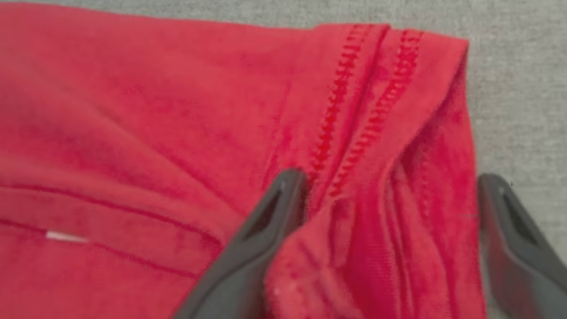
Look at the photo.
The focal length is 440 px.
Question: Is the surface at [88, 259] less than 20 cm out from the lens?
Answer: yes

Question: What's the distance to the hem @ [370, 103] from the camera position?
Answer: roughly 11.0 cm

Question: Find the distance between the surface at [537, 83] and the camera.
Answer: roughly 10.3 cm

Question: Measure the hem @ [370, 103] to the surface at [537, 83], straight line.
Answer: roughly 4.5 cm

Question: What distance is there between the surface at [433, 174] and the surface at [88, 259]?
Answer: roughly 8.0 cm

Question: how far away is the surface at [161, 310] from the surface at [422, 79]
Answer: roughly 8.0 cm

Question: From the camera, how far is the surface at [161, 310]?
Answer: roughly 9.9 cm

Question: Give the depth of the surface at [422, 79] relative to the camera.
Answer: roughly 10.9 cm

